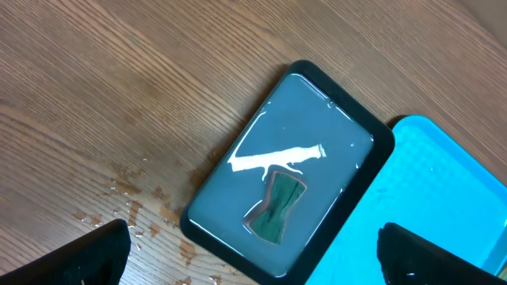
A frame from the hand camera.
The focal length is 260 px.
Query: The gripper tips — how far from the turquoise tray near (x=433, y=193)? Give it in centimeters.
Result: 43.4 centimetres
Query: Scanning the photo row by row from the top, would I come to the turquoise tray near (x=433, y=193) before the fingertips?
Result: yes
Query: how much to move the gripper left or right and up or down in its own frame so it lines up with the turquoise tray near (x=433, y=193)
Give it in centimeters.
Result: 29.0 centimetres right and 18.3 centimetres down
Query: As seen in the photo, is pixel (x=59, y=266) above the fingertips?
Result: no
